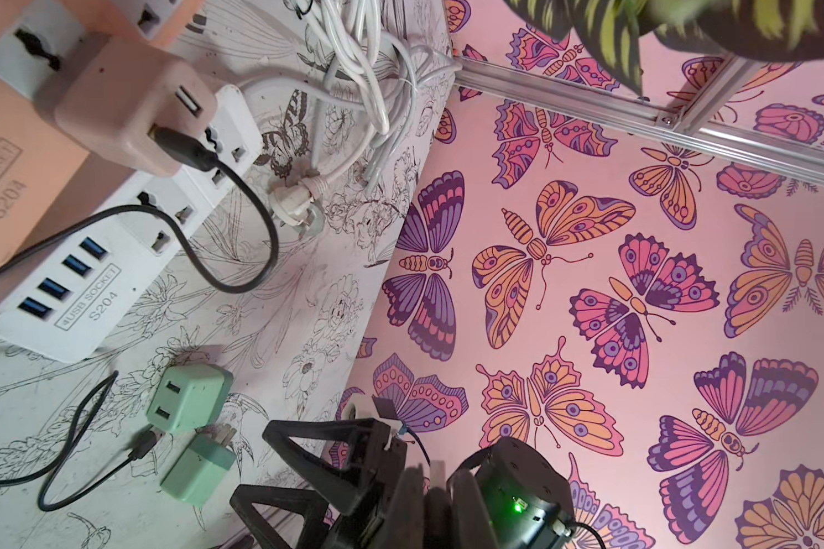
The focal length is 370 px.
Determine the physical width of the green adapter located at (193, 387). (Unit: inches) Format: JSON
Answer:
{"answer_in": 1.9}
need distance the white power strip located at (53, 306) to the green adapter located at (193, 387)
(Unit: inches) Format: JSON
Answer:
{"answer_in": 4.8}
From where the camera stands, is the green adapter located at (193, 387) or the white power strip located at (53, 306) closer? Format: JSON
Answer:
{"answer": "white power strip"}
